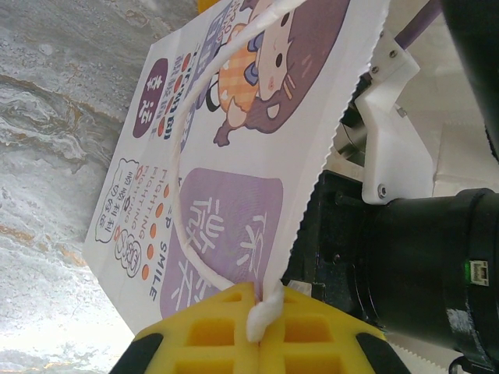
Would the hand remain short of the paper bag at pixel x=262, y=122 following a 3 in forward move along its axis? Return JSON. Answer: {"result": false}
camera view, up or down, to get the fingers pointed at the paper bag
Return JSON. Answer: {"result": "up"}
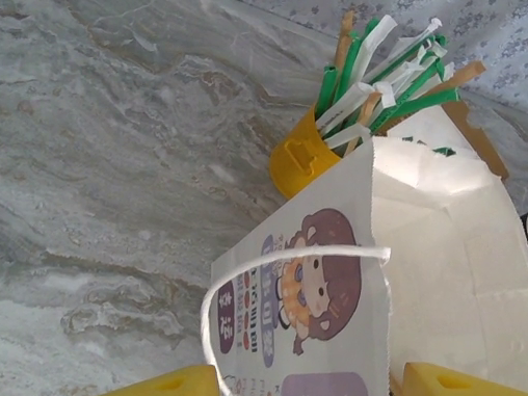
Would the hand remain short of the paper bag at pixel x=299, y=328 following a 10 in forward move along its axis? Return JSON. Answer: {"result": false}
